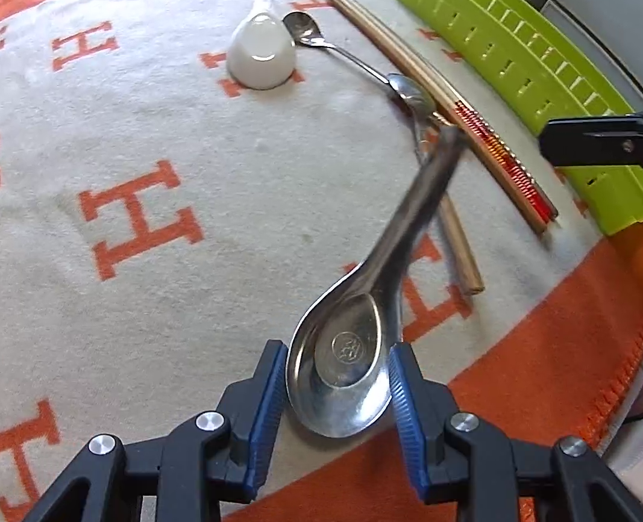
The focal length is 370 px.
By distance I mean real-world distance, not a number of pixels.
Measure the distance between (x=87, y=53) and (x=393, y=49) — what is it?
20.5 cm

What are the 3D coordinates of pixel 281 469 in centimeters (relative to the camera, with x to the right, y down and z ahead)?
(-1.5, 7.2, 11.3)

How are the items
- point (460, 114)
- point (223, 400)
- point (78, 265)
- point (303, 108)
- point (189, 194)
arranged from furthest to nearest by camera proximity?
point (460, 114) → point (303, 108) → point (189, 194) → point (78, 265) → point (223, 400)

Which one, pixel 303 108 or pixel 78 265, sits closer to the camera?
pixel 78 265

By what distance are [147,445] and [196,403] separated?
4.4cm

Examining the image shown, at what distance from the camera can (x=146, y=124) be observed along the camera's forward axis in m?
0.159

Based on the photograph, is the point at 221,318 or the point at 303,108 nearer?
the point at 221,318

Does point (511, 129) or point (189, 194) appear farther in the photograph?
point (511, 129)

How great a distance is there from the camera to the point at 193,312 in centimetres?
13.0

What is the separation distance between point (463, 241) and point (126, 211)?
150mm

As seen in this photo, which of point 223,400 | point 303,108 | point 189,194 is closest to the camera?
point 223,400

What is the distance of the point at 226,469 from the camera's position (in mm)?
68

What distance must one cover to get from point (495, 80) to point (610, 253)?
153 mm

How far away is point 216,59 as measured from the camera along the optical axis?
0.613 feet

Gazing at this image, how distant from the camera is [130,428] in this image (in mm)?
108

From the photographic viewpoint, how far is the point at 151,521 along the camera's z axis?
95 millimetres

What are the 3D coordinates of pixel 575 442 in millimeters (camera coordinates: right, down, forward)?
(56, 42, 61)

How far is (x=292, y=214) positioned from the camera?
15.6cm

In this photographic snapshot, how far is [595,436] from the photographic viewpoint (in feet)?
0.458

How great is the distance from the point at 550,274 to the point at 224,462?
0.600ft

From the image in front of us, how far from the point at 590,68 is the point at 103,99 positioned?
0.377 m

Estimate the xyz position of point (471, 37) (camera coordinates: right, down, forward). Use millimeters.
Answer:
(113, -172, 230)

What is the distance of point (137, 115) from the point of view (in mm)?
160
